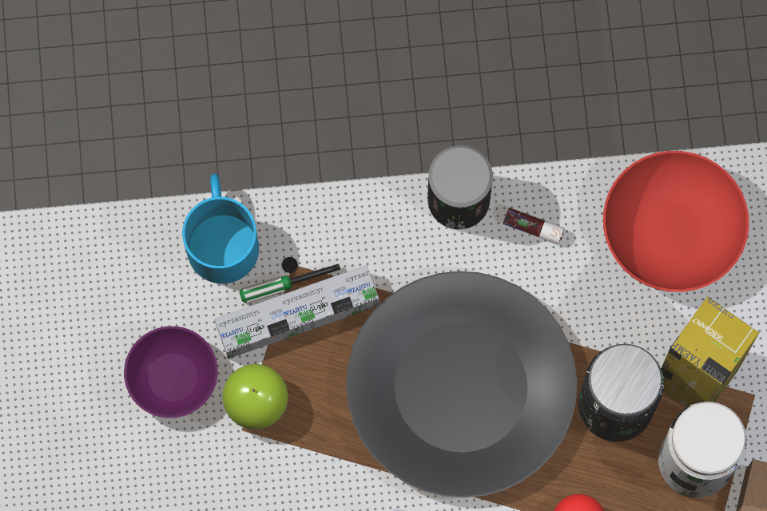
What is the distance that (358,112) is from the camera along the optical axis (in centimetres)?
431.1

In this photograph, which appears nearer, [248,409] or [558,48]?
[248,409]

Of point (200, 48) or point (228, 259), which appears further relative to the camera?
point (200, 48)

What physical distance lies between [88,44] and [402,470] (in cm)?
125.1

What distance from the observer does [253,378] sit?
10.843 feet

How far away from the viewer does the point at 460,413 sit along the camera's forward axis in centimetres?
335.8

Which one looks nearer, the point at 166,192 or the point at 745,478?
the point at 745,478

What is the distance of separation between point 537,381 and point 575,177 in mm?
254

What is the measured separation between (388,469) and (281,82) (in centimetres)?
113.3

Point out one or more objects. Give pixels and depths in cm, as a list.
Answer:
- battery (534, 226): 339.7 cm
- bowl (676, 221): 341.4 cm

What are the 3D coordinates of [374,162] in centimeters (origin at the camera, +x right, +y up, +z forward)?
(-1.4, 13.8, 429.2)

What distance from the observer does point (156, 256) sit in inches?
134.28

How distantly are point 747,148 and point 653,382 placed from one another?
0.372 metres

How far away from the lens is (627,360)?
3.225 m

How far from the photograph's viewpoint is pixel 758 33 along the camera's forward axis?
14.234 feet

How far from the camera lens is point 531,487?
3.341 meters

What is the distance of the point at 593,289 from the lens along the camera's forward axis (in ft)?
11.151

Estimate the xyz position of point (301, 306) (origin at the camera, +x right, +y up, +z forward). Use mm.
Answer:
(-95, -59, 3356)
